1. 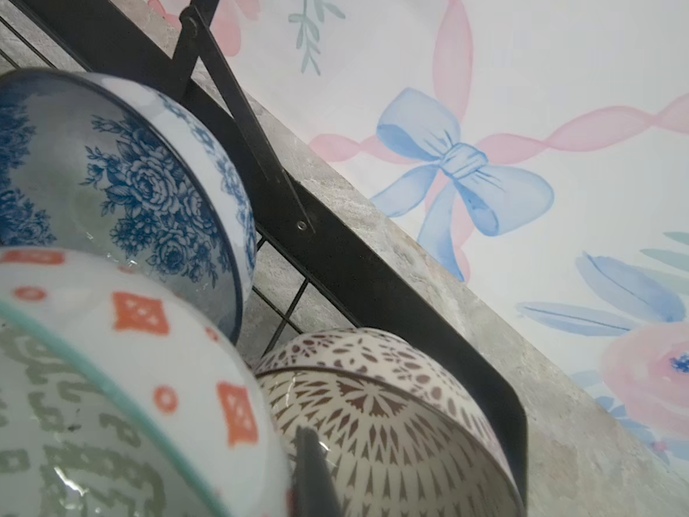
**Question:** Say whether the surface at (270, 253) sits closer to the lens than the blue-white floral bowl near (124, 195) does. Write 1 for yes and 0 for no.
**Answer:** 0

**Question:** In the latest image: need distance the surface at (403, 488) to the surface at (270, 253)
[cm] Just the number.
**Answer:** 13.0

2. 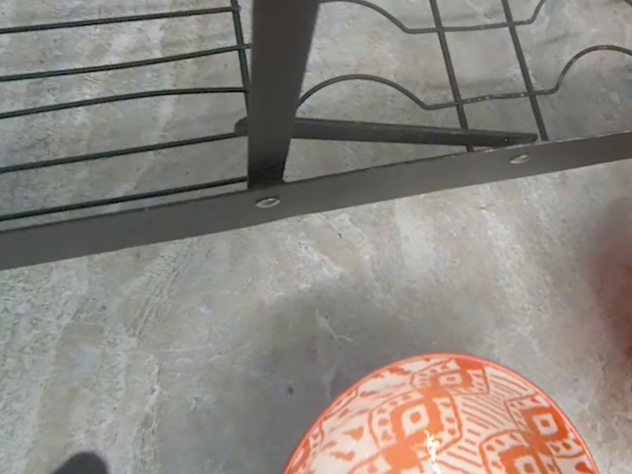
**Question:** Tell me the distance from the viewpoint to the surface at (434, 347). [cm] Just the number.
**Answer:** 27.5

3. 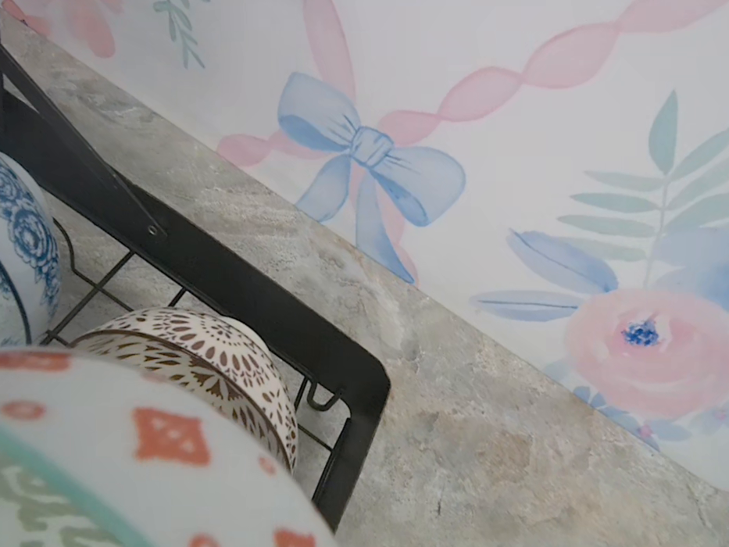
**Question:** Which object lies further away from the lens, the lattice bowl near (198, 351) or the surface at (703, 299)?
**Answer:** surface at (703, 299)

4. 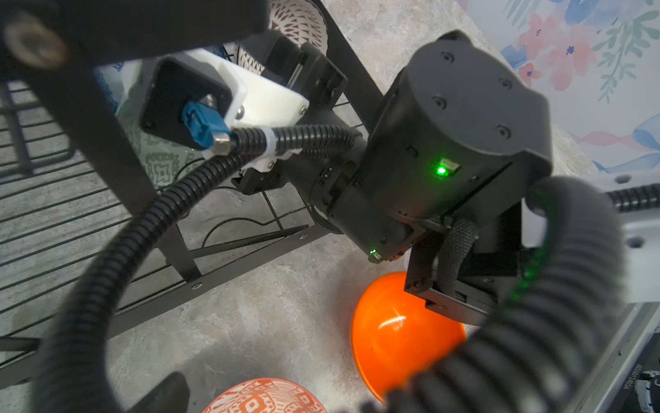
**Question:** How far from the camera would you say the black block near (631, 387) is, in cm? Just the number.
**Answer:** 33.8

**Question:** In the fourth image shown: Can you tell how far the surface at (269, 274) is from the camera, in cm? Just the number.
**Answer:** 28.5

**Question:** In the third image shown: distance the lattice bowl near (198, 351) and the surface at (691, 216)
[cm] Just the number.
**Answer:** 32.2

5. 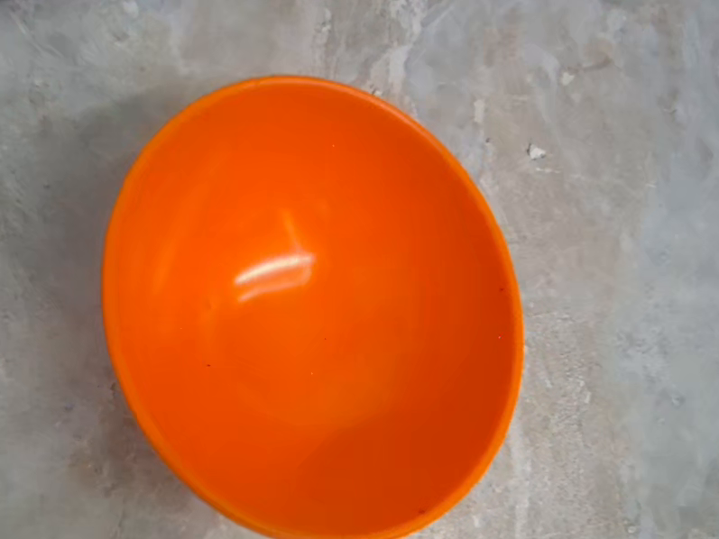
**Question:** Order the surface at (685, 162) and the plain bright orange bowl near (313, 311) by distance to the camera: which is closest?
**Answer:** plain bright orange bowl near (313, 311)

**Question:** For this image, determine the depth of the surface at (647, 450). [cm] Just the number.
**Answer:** 26.8

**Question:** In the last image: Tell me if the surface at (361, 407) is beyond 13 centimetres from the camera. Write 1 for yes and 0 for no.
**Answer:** 1

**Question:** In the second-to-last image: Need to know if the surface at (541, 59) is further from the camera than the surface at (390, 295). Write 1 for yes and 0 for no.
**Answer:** 1

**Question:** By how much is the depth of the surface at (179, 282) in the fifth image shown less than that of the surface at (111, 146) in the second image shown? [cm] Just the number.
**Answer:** 11.6

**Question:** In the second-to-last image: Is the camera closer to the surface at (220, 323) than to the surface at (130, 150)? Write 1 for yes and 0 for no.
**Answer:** 0

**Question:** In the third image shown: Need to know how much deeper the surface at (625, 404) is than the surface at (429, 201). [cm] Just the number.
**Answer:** 6.4

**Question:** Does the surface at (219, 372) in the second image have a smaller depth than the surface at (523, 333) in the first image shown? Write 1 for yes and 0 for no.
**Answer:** 1

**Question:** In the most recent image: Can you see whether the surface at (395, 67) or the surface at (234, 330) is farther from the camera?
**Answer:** surface at (395, 67)

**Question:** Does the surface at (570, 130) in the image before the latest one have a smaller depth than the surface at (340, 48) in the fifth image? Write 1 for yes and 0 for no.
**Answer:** 0

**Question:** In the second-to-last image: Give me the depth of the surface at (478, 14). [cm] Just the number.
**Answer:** 64.9

